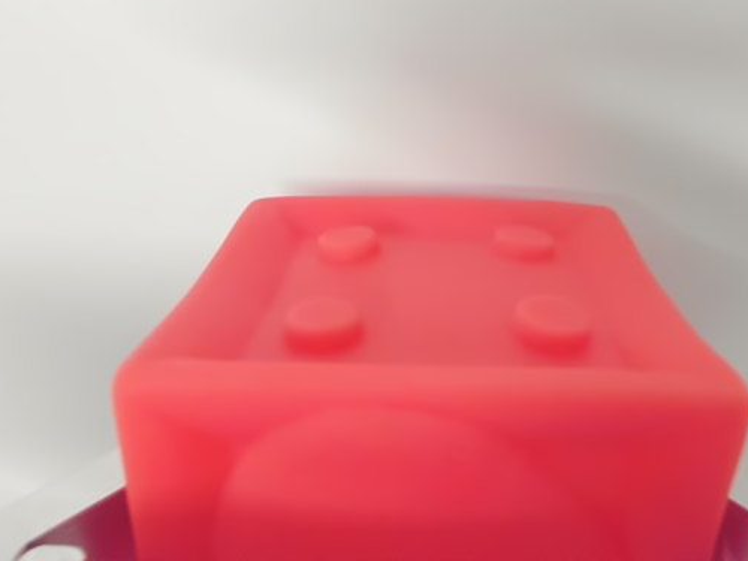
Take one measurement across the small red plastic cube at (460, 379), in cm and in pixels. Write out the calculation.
Real size ≈ 5.6 cm
Edge pixels: (117, 379), (739, 379)
Apparent size = 739 - 117 = 622 px
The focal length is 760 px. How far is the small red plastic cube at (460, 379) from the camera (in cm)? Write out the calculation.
Depth = focal length · real size / apparent size = 760 · 5.6 / 622 = 6.8 cm
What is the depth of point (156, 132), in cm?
12.0
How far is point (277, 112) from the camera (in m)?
0.120
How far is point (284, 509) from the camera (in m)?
0.072
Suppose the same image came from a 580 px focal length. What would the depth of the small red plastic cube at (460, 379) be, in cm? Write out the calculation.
Depth = focal length · real size / apparent size = 580 · 5.6 / 622 = 5.2 cm
